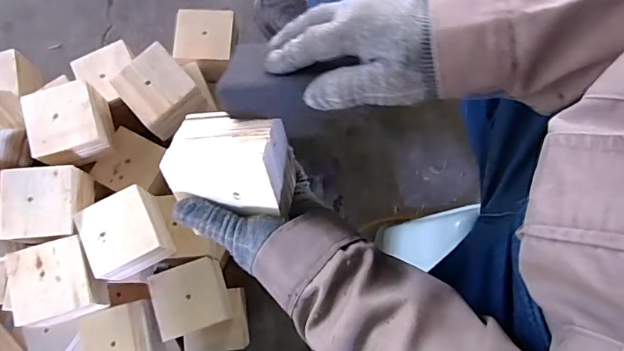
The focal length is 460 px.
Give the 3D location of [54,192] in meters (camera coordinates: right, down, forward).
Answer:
(-0.340, 0.023, 0.582)

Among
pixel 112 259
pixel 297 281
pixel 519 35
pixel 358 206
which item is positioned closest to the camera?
pixel 519 35

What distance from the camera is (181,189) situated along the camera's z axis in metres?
0.40

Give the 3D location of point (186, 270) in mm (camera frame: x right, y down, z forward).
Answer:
(-181, 137, 645)

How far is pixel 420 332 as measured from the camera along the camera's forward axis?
1.050 feet

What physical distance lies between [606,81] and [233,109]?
0.27 metres

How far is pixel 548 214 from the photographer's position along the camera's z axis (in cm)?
25.2

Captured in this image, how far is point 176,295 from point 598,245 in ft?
1.76

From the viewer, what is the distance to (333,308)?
352 millimetres

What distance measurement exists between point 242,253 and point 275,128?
0.379 ft

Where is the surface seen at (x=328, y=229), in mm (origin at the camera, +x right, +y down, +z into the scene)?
(13, 46, 385)

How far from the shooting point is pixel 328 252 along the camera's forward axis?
36.7 centimetres

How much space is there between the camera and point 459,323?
1.088ft

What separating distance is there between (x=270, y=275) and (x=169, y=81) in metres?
0.37

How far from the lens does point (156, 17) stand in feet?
2.96

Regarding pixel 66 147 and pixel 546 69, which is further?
pixel 66 147

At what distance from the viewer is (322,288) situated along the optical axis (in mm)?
350

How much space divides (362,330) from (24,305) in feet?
1.52

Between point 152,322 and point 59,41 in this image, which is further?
point 59,41

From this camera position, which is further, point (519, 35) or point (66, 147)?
point (66, 147)

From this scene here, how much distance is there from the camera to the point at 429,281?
360 millimetres

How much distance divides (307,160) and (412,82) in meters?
0.49

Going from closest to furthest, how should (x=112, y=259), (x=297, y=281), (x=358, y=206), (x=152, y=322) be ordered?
(x=297, y=281), (x=112, y=259), (x=152, y=322), (x=358, y=206)
